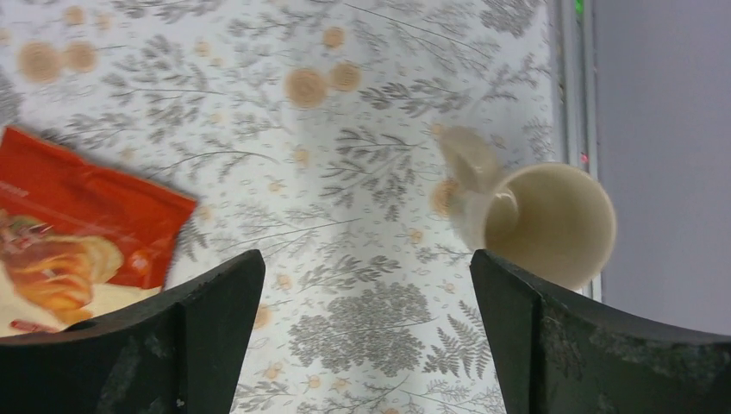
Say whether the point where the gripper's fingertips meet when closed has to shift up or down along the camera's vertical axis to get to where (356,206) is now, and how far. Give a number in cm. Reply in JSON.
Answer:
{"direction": "up", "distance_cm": 2.3}

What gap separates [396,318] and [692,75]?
1.185 feet

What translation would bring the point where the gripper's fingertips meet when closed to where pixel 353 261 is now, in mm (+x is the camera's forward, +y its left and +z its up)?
(240, 16, -34)

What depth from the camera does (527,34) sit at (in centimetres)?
36.4

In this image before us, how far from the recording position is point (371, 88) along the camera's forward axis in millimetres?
369

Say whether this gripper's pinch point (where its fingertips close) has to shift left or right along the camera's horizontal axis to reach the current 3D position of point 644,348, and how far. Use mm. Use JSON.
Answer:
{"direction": "right", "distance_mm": 43}

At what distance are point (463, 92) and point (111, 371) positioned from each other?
14.43 inches

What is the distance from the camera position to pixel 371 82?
1.207ft

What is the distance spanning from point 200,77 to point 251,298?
309 millimetres

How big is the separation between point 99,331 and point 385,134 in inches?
12.92

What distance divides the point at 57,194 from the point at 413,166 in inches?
13.68

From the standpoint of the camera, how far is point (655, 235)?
1.270ft

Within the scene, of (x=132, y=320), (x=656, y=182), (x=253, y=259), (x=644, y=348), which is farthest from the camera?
(x=656, y=182)

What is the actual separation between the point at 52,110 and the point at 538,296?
0.468 metres

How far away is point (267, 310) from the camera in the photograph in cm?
39.4

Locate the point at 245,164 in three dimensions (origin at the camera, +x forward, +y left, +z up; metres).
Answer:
(0.376, 0.125, 0.047)

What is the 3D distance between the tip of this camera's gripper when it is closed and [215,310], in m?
0.063

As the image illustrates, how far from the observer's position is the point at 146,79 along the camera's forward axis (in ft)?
1.198

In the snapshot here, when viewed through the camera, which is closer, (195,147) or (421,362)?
(195,147)

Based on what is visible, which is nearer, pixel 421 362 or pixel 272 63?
pixel 272 63

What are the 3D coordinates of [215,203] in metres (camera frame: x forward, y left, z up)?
(0.380, 0.157, 0.008)

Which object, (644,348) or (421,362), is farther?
(421,362)

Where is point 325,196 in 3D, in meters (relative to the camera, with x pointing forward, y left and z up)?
(0.381, 0.044, 0.015)

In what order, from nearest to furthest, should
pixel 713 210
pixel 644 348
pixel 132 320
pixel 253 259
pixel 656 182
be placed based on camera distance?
pixel 644 348 < pixel 132 320 < pixel 253 259 < pixel 713 210 < pixel 656 182

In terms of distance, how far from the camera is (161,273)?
37.4 centimetres

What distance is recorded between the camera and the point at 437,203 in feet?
1.255

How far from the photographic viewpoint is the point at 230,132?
1.221ft
